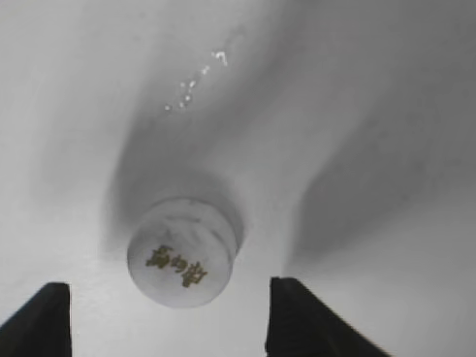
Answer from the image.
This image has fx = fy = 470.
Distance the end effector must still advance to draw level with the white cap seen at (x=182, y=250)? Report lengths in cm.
0.9 centimeters.
